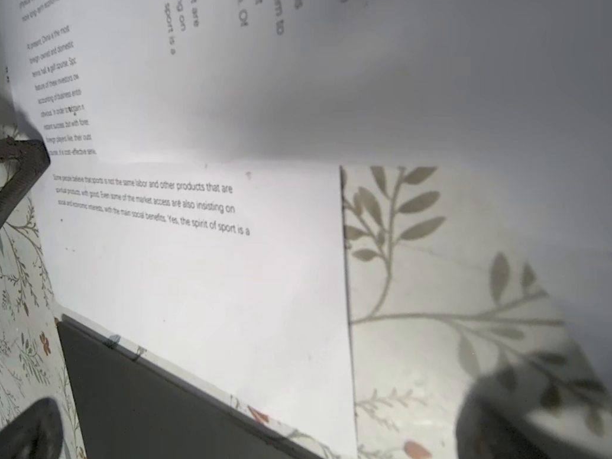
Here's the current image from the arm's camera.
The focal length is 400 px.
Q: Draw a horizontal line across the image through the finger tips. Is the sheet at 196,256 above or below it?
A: above
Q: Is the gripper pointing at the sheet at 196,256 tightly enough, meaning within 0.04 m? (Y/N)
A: Y
